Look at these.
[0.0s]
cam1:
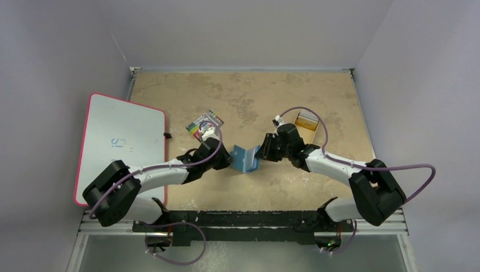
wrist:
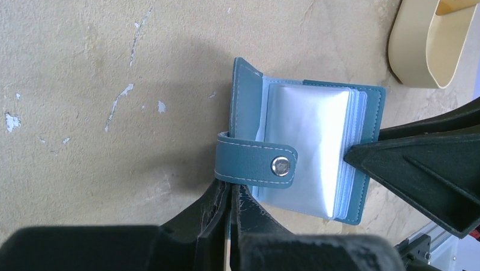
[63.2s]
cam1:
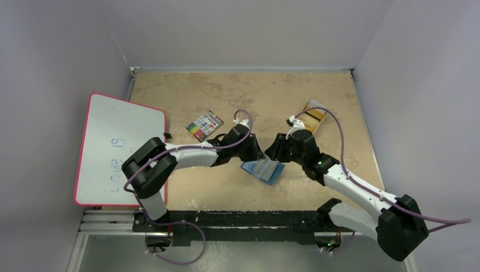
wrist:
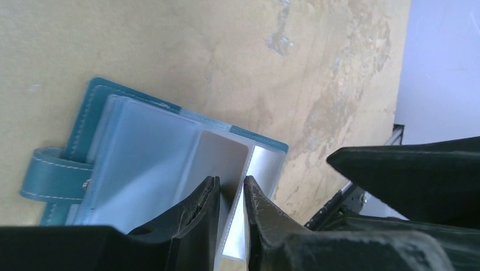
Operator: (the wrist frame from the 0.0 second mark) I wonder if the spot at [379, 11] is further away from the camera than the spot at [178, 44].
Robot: yes
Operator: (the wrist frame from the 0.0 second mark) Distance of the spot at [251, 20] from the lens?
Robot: 188mm
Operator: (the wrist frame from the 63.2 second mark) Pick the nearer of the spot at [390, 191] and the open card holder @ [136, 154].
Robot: the spot at [390, 191]
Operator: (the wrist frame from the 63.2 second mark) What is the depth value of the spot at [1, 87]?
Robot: 115mm
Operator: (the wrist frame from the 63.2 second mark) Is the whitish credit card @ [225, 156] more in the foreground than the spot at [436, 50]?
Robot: yes
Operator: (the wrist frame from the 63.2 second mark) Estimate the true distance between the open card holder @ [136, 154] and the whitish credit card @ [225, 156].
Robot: 54mm
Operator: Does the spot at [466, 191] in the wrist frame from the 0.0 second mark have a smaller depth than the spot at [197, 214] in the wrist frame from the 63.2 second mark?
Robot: no
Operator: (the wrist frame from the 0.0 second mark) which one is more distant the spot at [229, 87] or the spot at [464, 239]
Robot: the spot at [464, 239]
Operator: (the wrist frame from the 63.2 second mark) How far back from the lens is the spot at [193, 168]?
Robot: 177mm
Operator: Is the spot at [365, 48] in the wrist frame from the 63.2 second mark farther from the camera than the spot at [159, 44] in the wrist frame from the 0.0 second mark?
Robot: yes
